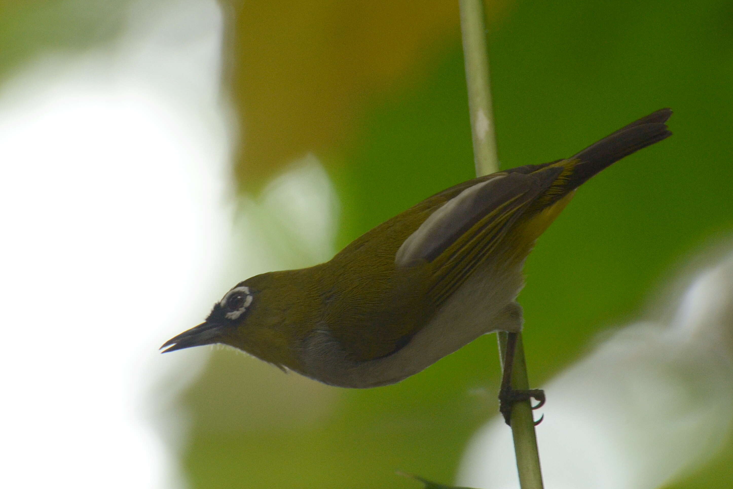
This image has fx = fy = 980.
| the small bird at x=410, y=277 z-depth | 7.8 inches |
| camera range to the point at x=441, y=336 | 7.7 inches |
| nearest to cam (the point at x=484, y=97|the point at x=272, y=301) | The point at x=484, y=97 |
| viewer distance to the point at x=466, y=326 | 7.9 inches |
